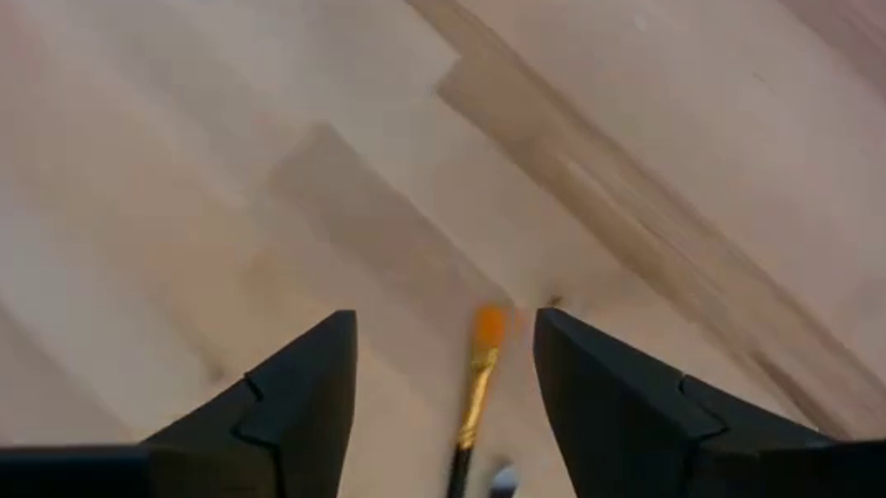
- Does the hand's line of travel pass the paintbrush near (x=487, y=332) at a distance of 0.62 inches or less? Return a boolean.
- False
- Distance the end effector must still advance to draw level with the paintbrush near (x=487, y=332) in inches?
- 2.3 inches.
